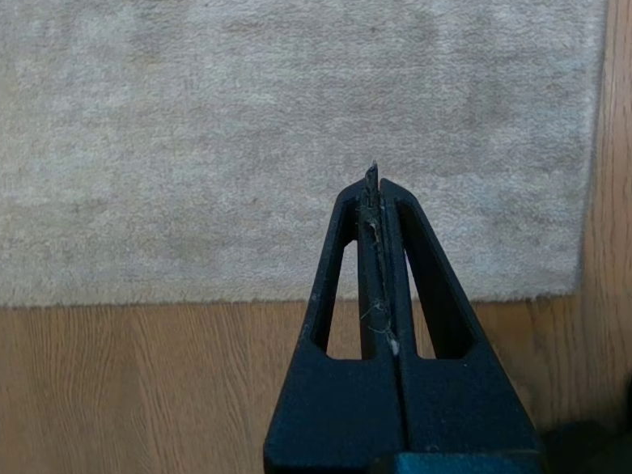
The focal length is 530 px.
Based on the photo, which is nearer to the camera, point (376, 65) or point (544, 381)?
point (376, 65)

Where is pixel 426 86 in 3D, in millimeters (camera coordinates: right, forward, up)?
(108, 505, 148)

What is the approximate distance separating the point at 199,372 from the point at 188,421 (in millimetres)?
69

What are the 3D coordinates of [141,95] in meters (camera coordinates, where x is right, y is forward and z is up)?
(-0.176, 0.523, 0.143)

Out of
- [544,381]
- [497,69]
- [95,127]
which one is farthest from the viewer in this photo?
[544,381]

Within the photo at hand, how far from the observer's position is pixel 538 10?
479mm

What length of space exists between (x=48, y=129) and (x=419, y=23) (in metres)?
0.390

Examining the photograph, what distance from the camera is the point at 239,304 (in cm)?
58.2

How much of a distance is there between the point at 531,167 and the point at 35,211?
0.524 meters

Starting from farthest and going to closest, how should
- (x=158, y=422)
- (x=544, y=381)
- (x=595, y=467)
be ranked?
(x=158, y=422)
(x=544, y=381)
(x=595, y=467)

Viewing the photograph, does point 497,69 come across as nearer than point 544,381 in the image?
Yes

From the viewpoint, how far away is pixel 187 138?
0.531 meters

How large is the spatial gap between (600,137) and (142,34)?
0.467 metres

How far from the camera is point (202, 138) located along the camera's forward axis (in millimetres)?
530

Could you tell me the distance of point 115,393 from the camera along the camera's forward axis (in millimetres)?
629

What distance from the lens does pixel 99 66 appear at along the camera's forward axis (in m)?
0.518

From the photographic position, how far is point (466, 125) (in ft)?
1.678

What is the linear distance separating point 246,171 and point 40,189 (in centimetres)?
22.5

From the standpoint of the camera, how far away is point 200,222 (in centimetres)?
55.4

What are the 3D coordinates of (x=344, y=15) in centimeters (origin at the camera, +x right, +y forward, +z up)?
(2.7, 49.2, 21.2)

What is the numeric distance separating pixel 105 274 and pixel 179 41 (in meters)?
0.262

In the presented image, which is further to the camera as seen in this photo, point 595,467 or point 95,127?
point 95,127

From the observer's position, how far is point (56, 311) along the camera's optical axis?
0.606m
